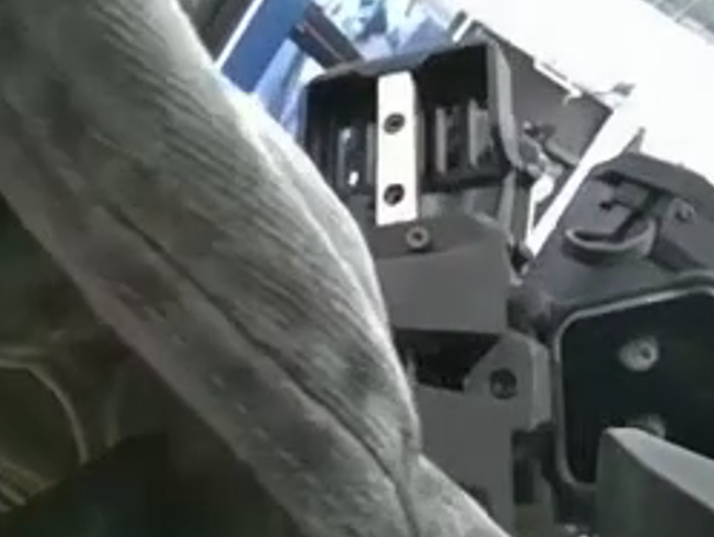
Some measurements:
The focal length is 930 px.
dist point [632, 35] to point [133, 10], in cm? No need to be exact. 399 cm.
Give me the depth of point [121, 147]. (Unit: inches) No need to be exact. 3 in.
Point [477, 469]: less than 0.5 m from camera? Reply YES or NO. YES.
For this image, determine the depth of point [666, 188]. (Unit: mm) 285 mm.
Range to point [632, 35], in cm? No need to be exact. 381 cm.
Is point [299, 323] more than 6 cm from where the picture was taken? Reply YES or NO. YES.
